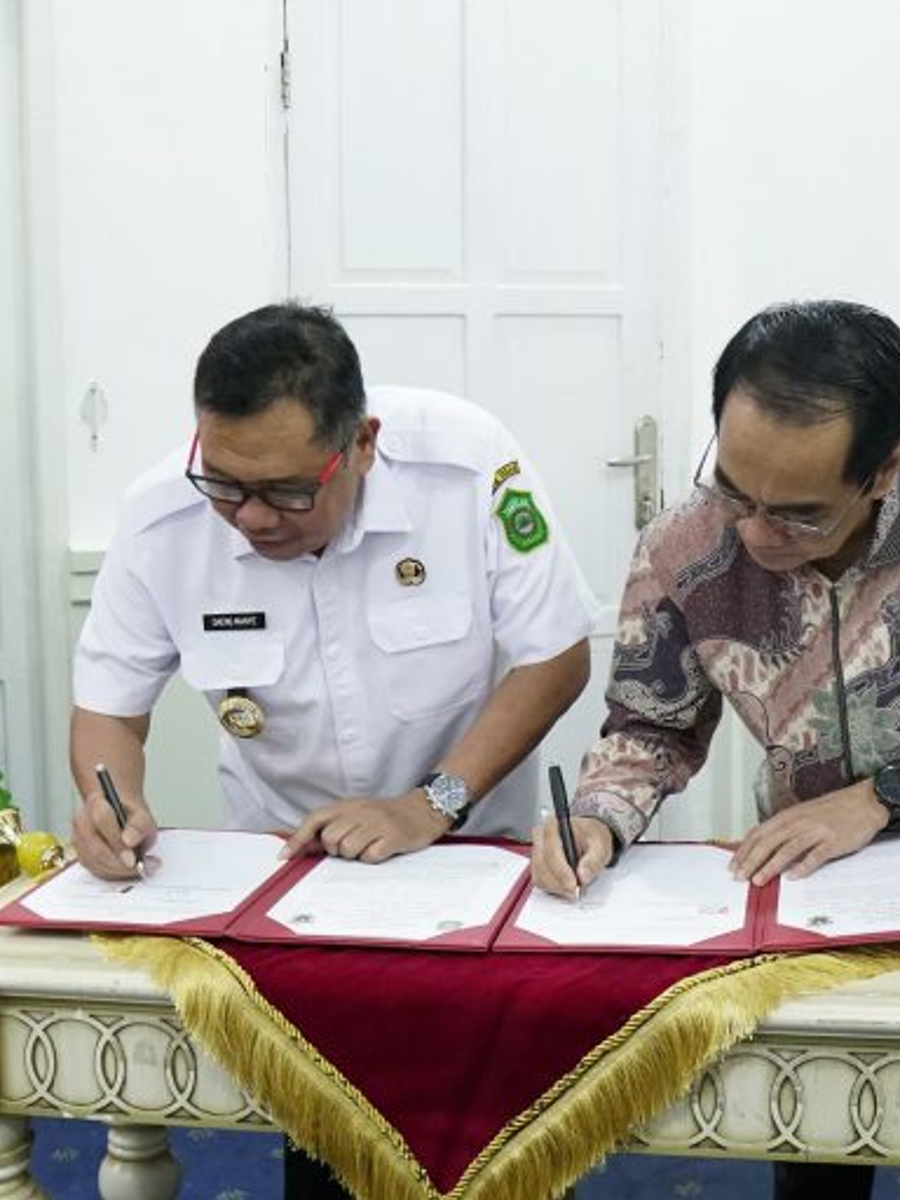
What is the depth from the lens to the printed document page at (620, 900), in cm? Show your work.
Edges: (524, 899), (750, 899)
Actual span across the view ≈ 21.6 cm
Span in the image = 750 − 524 = 226 px
Focal length ≈ 1790 px
Distance from the camera = focal length × actual span ÷ span in the image = 1790 × 21.6 ÷ 226 = 171.1 cm
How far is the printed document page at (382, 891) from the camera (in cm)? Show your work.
Edges: (267, 912), (521, 881)
Actual span across the view ≈ 25.4 cm
Span in the image = √((521 − 267)² + (912 − 881)²) = 256 px
Distance from the camera = focal length × actual span ÷ span in the image = 1790 × 25.4 ÷ 256 = 177.6 cm
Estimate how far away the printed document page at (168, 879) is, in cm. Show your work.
Edges: (4, 922), (286, 843)
Actual span across the view ≈ 29.9 cm
Span in the image = √((286 − 4)² + (922 − 843)²) = 293 px
Distance from the camera = focal length × actual span ÷ span in the image = 1790 × 29.9 ÷ 293 = 182.7 cm
